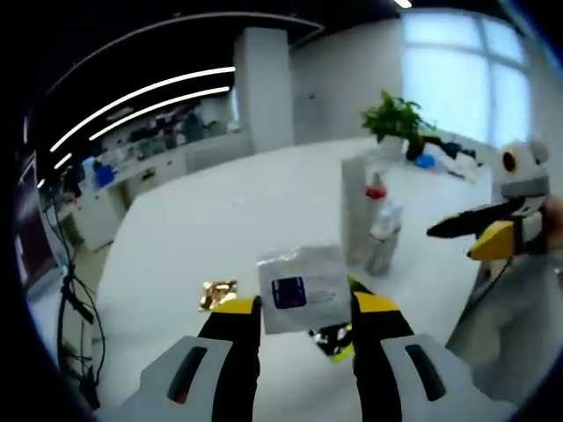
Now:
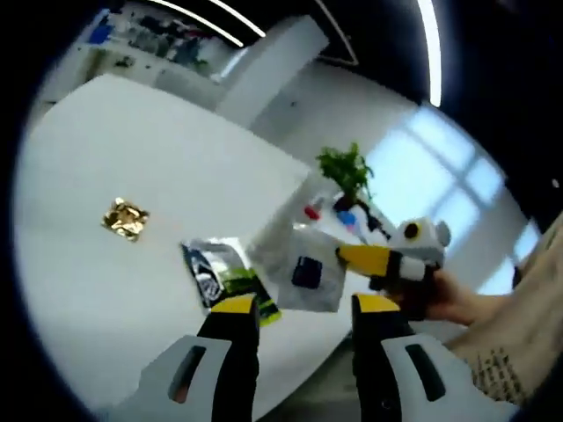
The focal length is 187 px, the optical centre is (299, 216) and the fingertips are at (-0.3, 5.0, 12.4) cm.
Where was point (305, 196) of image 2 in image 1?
[358, 180]
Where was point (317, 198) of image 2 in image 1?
[370, 174]
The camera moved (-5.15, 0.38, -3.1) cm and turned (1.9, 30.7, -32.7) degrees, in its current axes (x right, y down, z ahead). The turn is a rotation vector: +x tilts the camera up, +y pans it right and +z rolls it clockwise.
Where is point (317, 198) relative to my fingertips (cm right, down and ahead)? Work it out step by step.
In image 1: (370, 174)
Lens distortion: too large to triangulate
Estimated depth: about 31.7 cm
Right of the camera = (x - centre x) * depth / focal length = (317 - 299) * 31.7 / 187 = 3.1 cm
Down from the camera = (y - centre y) * depth / focal length = (198 - 216) * 31.7 / 187 = -3.1 cm
From the fingertips = (right, down, depth) - fingertips = (3.1, -3.1, 31.7) - (-0.3, 5.0, 12.4) = (3.4, -8.1, 19.3) cm
Between the fingers? no
